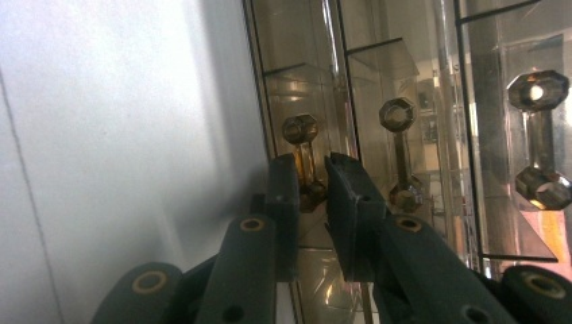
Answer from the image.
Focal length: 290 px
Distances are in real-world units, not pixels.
Q1. how far is it the spot at pixel 136,137 to the spot at pixel 323,99
Reply in plain English.
A1. The direct distance between the spot at pixel 136,137 and the spot at pixel 323,99 works out to 2.5 in.

Q2. How far is the spot at pixel 85,185 to the spot at pixel 526,84? Reply in plain English.
A2. The Euclidean distance from the spot at pixel 85,185 to the spot at pixel 526,84 measures 4.2 in.

Q3. Roughly how far is the spot at pixel 247,188 from the spot at pixel 455,132 in the actual scene? Reply in plain English.
A3. The 3D distance between the spot at pixel 247,188 and the spot at pixel 455,132 comes to 2.8 in.

Q4. Less than 1.7 in from the camera: is that where the spot at pixel 526,84 is? Return a boolean.
A4. False

Q5. Quick one: the spot at pixel 455,132 nearer the lens than the spot at pixel 42,159? Return a boolean.
A5. False

Q6. Which is the far one, the spot at pixel 323,99 or the spot at pixel 85,185? Reply in plain English.
A6. Depth comparison of the spot at pixel 323,99 and the spot at pixel 85,185: the farther is the spot at pixel 323,99.

Q7. I want to know how far the spot at pixel 136,137 is from the camera. Reply in plain English.
A7. The depth of the spot at pixel 136,137 is 2.7 in.

Q8. From this vantage point, how far off is the spot at pixel 247,188? Reply in plain English.
A8. From the lens, the spot at pixel 247,188 is about 4.2 in away.

